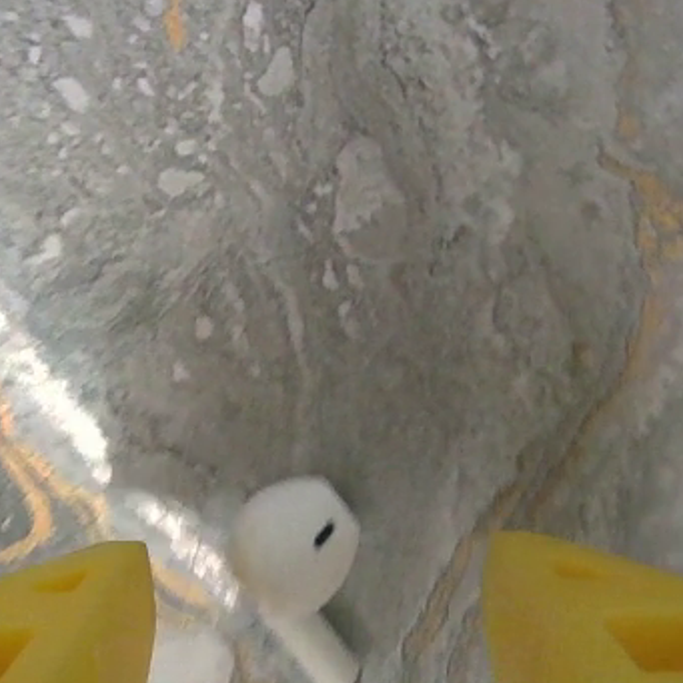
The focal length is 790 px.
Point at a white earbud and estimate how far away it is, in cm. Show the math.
Position in the image: (295, 535)
Endpoints: (262, 617), (351, 563)
Span in the image = sqrt((351 - 262)^2 + (617 - 563)^2) = 104 px
Real span ≈ 1.4 cm
Depth = focal length * real span / span in the image = 790 * 1.4 / 104 = 10.6 cm
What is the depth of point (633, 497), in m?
0.098
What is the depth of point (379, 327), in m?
0.095
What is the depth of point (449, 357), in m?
0.095
